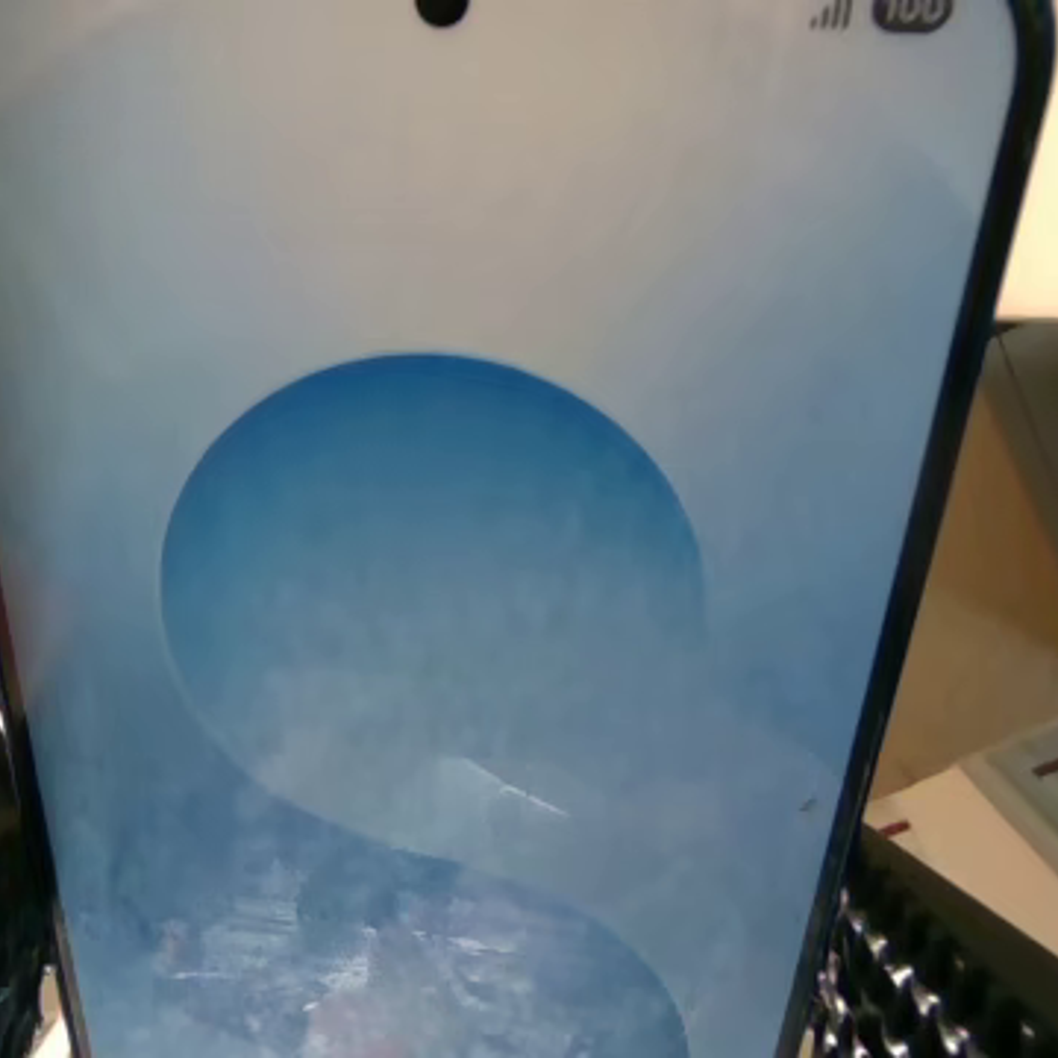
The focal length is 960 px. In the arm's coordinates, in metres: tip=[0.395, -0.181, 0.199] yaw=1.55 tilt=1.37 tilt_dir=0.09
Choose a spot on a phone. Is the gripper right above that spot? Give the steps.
Phone: at (462, 304)
Where the gripper would land: (430, 867)
Error right in the picture ≈ 0.029 m
Error up in the picture ≈ 0.015 m
Picture right, in the arm's axes = (cos(yaw), sin(yaw)) = (cos(1.55), sin(1.55)) = (0.021, 1.000)
Picture up, in the arm's axes = (-sin(yaw), cos(yaw)) = (-1.000, 0.021)
Move = error right × picture right + error up × picture up = 0.029 × (0.021, 1.000) + 0.015 × (-1.000, 0.021) = (-0.014, 0.029) m
Goal = tip + move = (0.395, -0.181) + (-0.014, 0.029) = (0.381, -0.152) m
Distance to move = √((-0.014)² + 0.029²) = 0.032 m
Lined up (within 0.02 m)? 0.032 ≥ 0.02, so no
